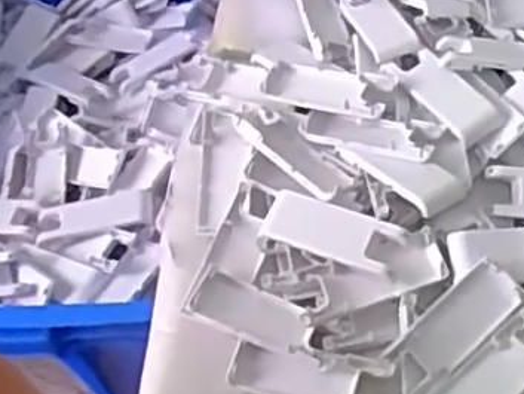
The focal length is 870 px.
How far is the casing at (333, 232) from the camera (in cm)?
61.0
